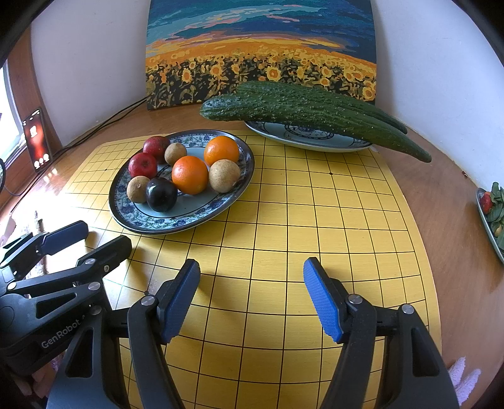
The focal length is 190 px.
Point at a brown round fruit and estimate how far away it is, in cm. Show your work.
Location: (224, 172)
Edge pixels: (213, 189), (232, 161)
Apparent span = √((232 − 213)² + (189 − 161)²) = 34 px
True span ≈ 2.6 cm
Depth = focal length × true span / apparent span = 190 × 2.6 / 34 = 14.5 cm
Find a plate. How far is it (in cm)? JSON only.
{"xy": [312, 138], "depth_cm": 21.5}
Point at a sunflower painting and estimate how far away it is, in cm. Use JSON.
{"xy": [205, 47], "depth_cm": 27.1}
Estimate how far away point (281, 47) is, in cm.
26.6
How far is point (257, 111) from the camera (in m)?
0.187
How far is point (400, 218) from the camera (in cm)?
14.7
